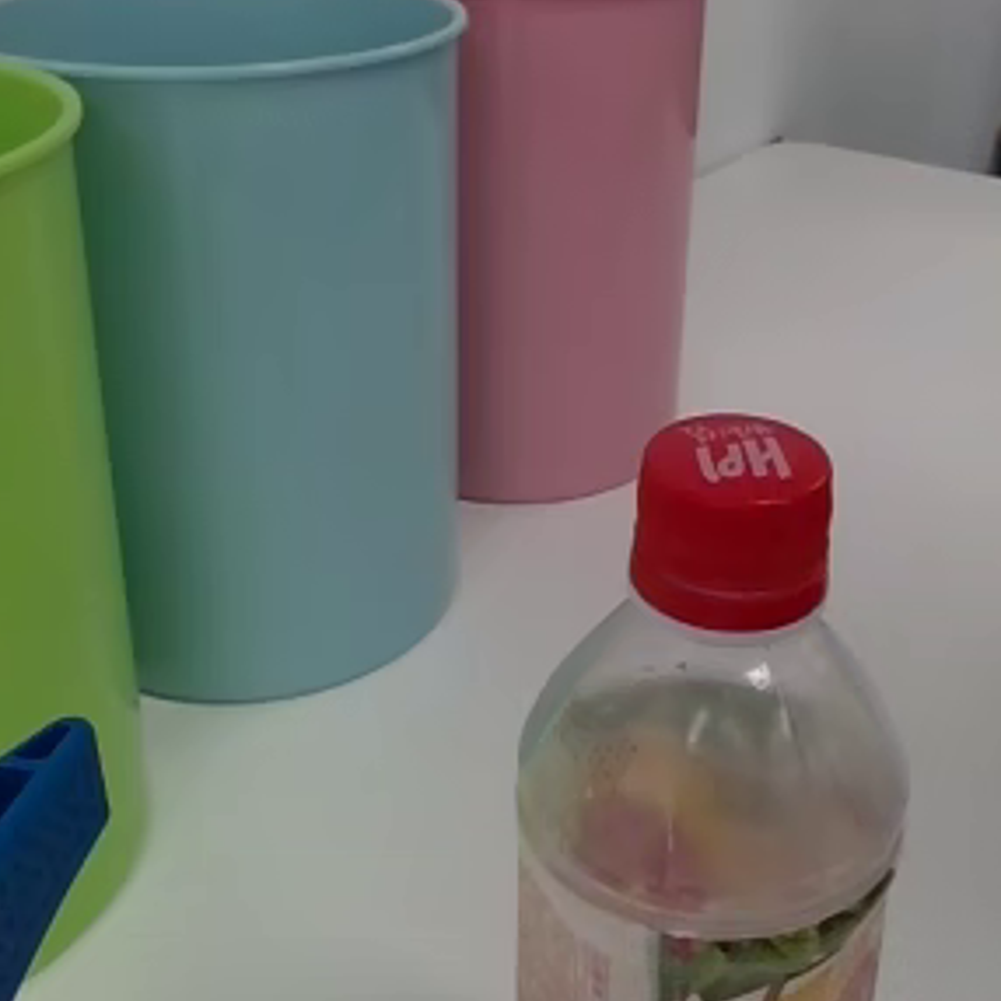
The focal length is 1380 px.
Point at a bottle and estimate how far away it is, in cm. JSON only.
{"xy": [708, 834], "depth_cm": 21.0}
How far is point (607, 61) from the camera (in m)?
0.525
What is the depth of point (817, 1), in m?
1.142
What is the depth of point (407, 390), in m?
0.463
